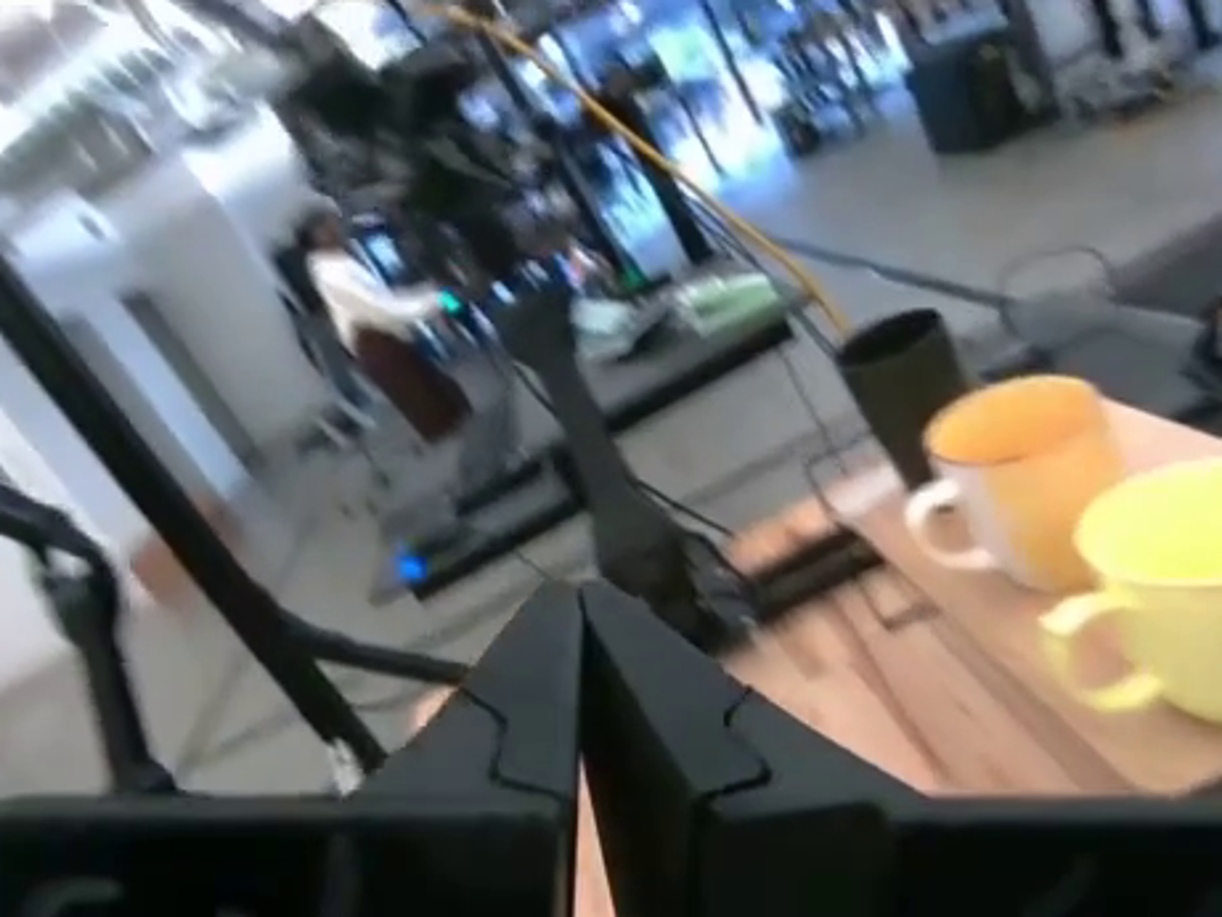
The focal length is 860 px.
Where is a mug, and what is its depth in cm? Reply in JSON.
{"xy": [1215, 539], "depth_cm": 38.7}
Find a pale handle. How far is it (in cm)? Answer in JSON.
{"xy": [1127, 695], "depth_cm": 40.7}
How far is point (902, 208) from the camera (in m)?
4.321
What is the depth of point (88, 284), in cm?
485.3
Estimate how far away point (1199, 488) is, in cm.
39.1
